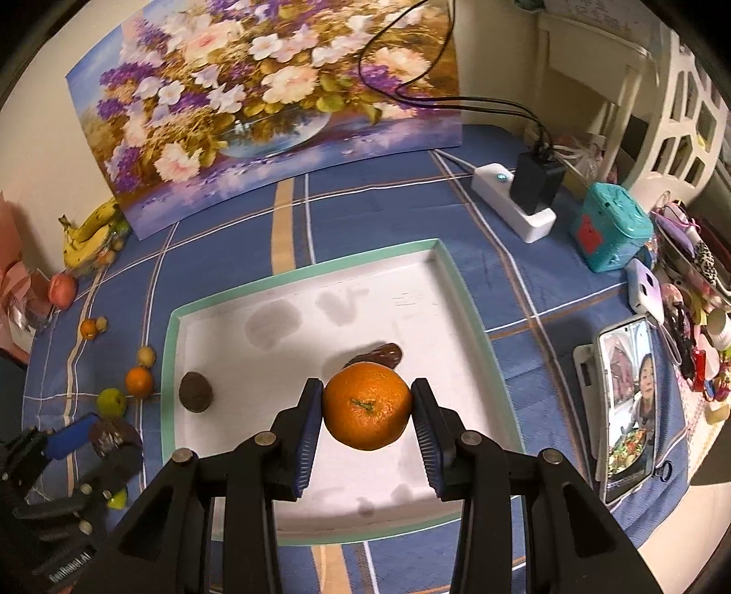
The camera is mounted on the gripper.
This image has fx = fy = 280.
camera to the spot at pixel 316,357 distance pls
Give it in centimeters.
24.2 centimeters

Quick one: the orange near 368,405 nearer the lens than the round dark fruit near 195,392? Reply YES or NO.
YES

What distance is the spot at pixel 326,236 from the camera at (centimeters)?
30.1 centimeters

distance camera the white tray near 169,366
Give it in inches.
9.1 inches

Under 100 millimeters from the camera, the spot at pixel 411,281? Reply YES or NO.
NO

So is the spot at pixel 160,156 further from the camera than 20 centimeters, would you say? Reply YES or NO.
YES

